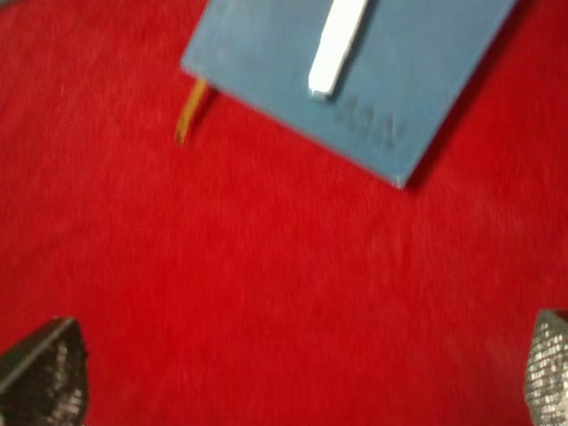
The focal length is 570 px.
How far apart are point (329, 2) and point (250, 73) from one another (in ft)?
0.20

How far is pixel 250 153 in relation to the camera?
1.194 ft

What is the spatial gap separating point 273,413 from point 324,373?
0.04 m

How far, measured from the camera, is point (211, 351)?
1.247 feet

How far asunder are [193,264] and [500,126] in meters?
0.21

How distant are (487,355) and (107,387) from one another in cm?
25.0

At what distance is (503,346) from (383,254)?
0.287ft

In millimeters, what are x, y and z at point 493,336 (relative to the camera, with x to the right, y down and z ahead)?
(124, 73, 342)

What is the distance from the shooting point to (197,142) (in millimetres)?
370

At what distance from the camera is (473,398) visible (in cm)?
34.7

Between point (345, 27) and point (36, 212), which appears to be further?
point (36, 212)

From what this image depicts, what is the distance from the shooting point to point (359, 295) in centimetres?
35.7

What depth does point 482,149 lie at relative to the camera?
1.091 ft

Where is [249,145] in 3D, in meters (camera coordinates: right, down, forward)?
(-0.022, -0.043, 0.363)

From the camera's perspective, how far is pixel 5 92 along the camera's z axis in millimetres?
389

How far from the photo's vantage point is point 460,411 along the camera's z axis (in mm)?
349

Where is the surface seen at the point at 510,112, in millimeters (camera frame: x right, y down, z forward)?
(128, -57, 328)

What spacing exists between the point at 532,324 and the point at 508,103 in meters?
0.13

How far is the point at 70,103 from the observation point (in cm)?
38.2
